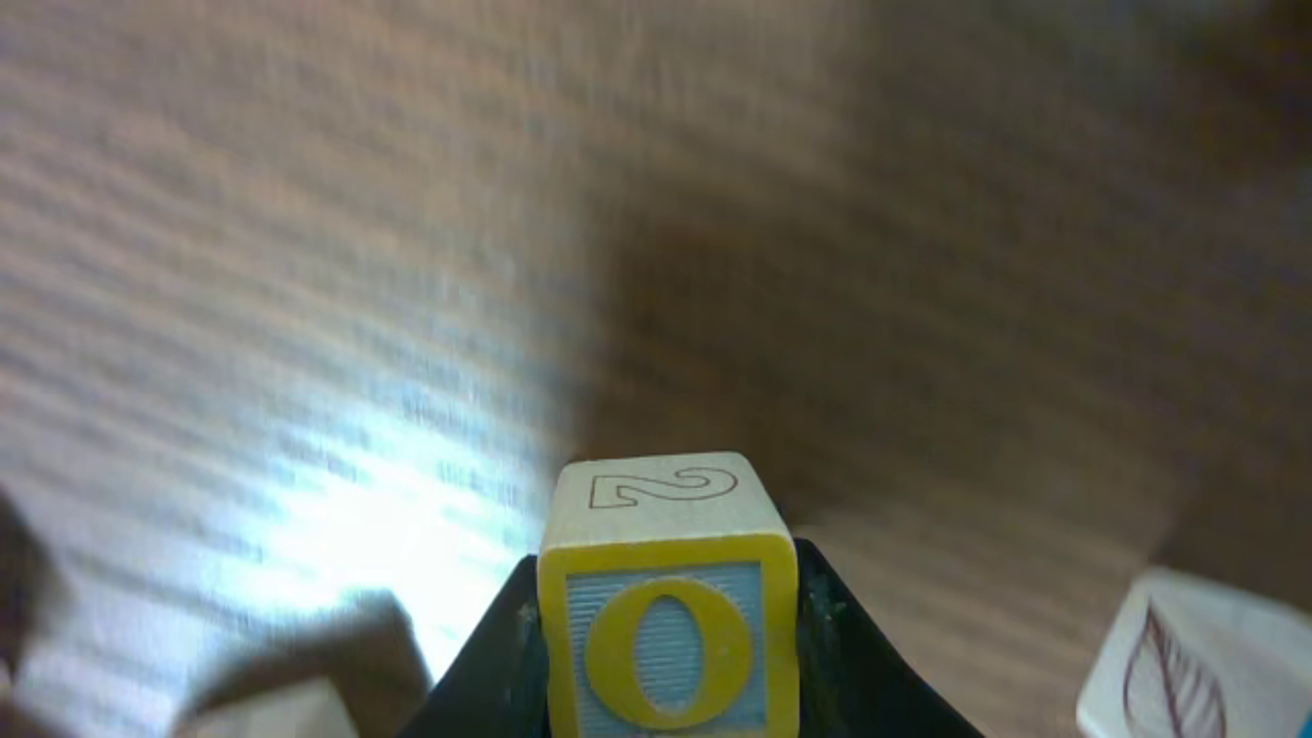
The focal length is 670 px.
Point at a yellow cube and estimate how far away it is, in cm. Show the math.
Pixel: (667, 564)
Opposite edges: (540, 599), (796, 594)
Size in pixels = √((796 - 540)² + (599 - 594)²) = 256 px
Real size ≈ 3.0 cm
Distance = focal length · real size / size in pixels = 670 · 3.0 / 256 = 7.9 cm
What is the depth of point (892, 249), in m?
0.099
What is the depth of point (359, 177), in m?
0.094
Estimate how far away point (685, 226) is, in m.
0.097
